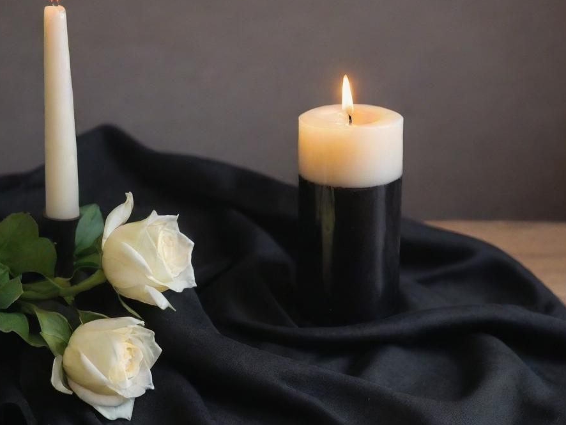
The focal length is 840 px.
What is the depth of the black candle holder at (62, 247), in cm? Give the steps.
Edge pixels: (62, 220), (57, 276)
Real size ≈ 5.2 cm
Size in the image = √((62 − 57)² + (276 − 220)²) = 56 px
Distance from the camera = focal length × real size / size in the image = 840 × 5.2 / 56 = 78.0 cm
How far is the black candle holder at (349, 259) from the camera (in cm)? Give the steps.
Edge pixels: (349, 188), (349, 323)
Real size ≈ 13.3 cm
Size in the image = 323 − 188 = 135 px
Distance from the camera = focal length × real size / size in the image = 840 × 13.3 / 135 = 82.8 cm
